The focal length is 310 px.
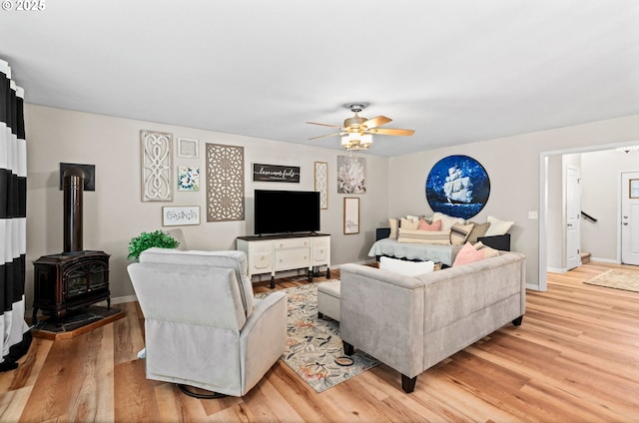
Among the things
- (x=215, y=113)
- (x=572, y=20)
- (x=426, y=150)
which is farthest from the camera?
(x=426, y=150)

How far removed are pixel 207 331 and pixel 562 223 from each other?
6.42m

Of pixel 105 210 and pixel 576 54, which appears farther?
pixel 105 210

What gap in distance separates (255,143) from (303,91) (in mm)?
2293

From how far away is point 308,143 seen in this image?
5.60 m

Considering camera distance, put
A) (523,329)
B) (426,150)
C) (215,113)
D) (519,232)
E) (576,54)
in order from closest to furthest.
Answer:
(576,54)
(523,329)
(215,113)
(519,232)
(426,150)

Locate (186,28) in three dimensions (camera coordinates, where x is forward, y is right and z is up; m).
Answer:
(2.03, -0.87, 1.20)

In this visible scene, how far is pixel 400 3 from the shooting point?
177 cm

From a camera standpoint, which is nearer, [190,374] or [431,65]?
[190,374]

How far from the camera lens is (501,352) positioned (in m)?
2.73

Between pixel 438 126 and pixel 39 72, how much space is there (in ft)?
14.7

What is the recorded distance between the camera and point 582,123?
429 centimetres

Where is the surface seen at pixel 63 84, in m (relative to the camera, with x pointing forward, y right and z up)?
(2.96, -2.44, 1.21)

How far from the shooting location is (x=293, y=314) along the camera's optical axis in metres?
3.63

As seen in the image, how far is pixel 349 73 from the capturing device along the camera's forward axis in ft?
8.76

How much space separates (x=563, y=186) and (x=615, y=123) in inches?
74.2

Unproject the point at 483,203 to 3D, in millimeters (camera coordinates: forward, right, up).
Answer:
(5488, 2903, 150)

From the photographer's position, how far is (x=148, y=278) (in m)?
2.01

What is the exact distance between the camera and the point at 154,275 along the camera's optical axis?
6.52 feet

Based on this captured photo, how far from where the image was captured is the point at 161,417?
1.89m

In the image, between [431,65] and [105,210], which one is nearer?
[431,65]

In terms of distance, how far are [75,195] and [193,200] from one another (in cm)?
148

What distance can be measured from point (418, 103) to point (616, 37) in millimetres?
1624
